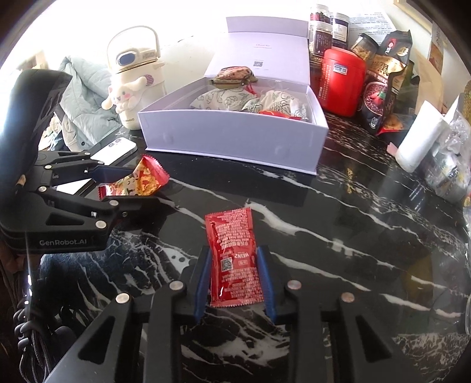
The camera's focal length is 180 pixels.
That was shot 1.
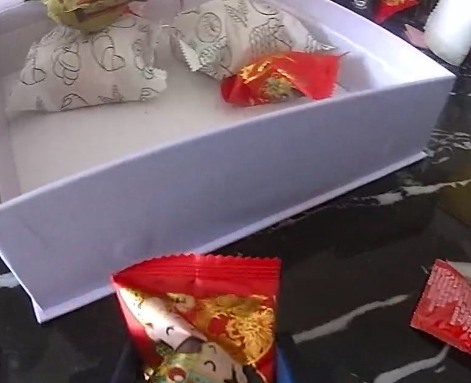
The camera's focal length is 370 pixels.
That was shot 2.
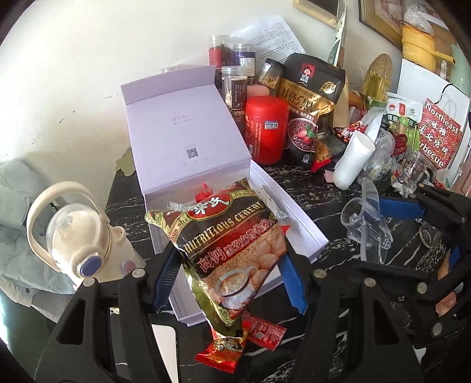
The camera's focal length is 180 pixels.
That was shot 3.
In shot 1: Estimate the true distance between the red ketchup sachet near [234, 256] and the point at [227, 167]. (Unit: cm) 11.1
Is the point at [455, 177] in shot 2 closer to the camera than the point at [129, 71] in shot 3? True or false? true
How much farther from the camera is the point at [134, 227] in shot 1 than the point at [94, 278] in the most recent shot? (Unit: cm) 8.6
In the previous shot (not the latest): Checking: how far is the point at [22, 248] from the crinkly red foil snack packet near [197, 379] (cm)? 6.4
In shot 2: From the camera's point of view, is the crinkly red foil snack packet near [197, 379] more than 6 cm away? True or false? true
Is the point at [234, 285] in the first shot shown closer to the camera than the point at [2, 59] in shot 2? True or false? true
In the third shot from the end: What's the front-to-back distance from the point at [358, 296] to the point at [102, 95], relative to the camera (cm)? 41.9
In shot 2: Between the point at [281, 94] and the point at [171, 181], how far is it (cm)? 12.4
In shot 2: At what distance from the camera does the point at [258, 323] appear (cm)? 10.5
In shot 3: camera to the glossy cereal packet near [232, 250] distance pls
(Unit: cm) 8.9
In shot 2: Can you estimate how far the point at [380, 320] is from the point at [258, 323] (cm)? 6.3
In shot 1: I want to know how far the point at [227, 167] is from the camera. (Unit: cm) 19.9
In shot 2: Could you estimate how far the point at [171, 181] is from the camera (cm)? 11.5
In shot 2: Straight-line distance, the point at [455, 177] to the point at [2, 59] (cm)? 33.3
